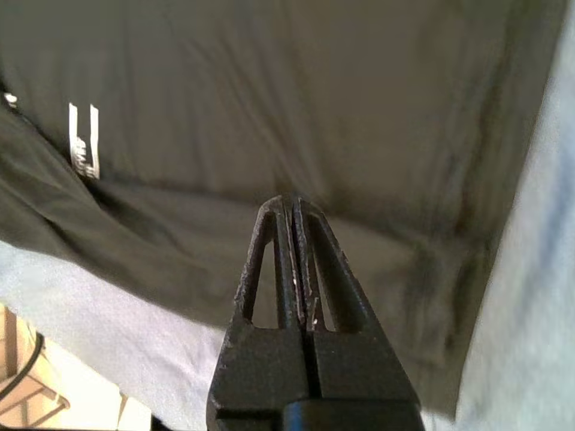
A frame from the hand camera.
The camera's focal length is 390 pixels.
which farther pixel [138, 233] or pixel [216, 45] = pixel [138, 233]
distance from camera to pixel [51, 213] (cm) = 34.1
proximity winner pixel [480, 187] vs pixel [15, 275] = pixel [480, 187]
depth of pixel [96, 395] (cm) = 133.7
